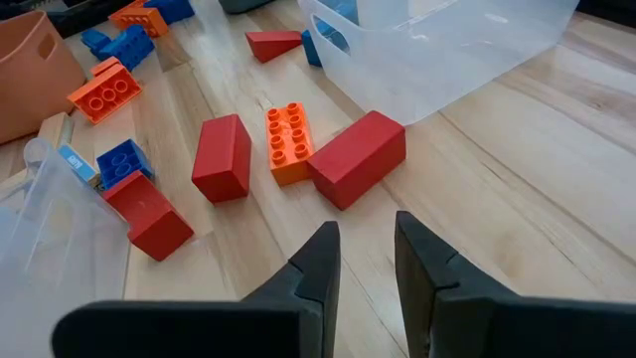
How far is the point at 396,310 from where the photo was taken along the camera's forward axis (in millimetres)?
164

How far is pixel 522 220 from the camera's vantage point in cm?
17.7

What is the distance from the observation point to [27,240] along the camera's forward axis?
0.802ft

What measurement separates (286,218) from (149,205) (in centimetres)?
9.8

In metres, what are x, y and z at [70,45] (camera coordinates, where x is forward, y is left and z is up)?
(0.527, 0.416, 0.223)

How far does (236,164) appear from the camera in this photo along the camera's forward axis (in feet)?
0.73

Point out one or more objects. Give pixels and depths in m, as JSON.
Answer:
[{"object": "red block", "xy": [355, 157], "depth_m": 0.196}, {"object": "orange brick", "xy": [288, 142], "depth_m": 0.233}]

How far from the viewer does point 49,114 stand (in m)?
0.35

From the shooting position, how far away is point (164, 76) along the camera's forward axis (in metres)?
0.38

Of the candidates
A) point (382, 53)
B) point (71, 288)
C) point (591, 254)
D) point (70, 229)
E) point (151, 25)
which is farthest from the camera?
point (151, 25)

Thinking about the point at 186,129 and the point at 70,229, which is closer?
the point at 70,229

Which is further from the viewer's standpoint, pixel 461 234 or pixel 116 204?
pixel 116 204

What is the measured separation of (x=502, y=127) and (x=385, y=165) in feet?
0.29

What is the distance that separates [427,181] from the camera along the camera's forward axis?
20.7 centimetres

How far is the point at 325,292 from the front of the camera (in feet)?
0.20

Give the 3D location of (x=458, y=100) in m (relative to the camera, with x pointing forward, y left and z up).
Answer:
(0.245, -0.104, 0.061)

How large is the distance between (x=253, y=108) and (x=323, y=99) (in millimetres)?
66

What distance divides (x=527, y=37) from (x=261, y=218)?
236 mm
